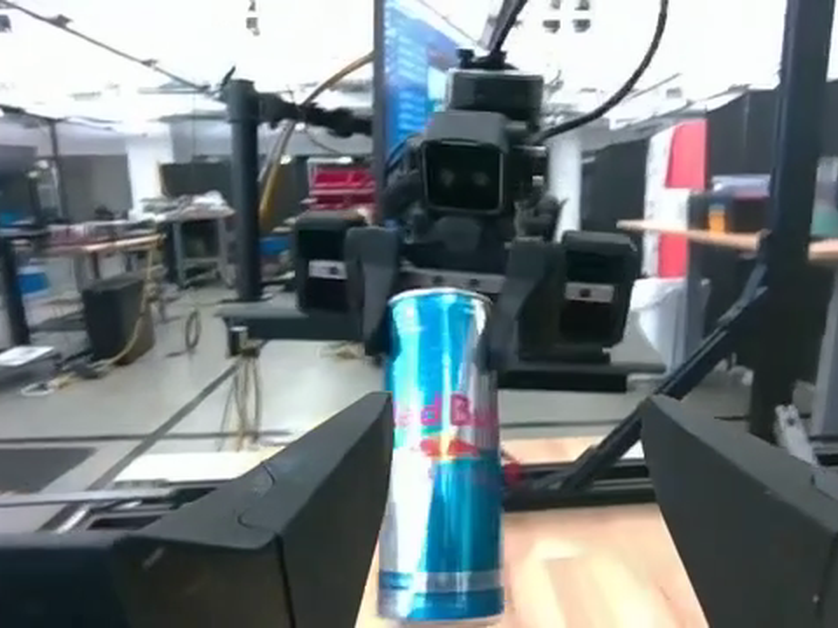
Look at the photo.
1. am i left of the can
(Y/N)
N
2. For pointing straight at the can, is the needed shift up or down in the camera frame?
down
